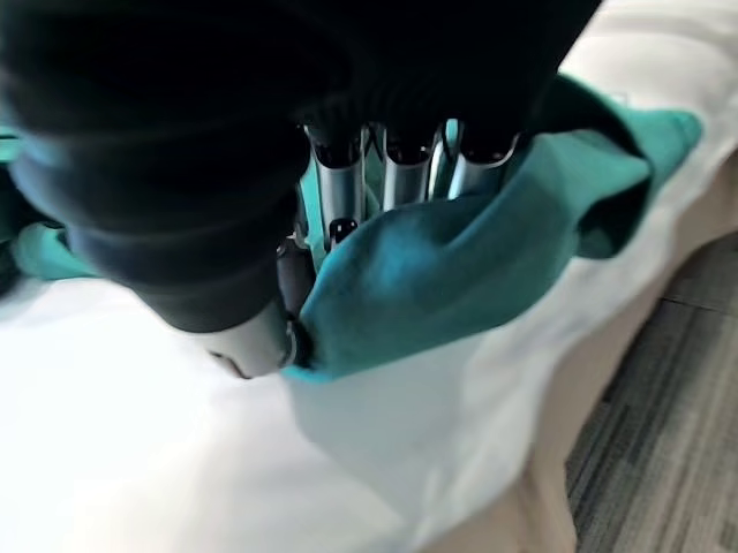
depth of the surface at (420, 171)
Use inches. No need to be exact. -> 4
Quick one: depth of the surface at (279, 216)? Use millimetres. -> 72
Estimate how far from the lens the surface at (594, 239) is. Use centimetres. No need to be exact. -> 13
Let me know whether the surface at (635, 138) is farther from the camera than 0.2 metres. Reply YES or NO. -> NO
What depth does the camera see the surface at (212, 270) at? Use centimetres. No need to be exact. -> 7
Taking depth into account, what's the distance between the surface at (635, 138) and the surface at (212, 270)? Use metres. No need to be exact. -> 0.13
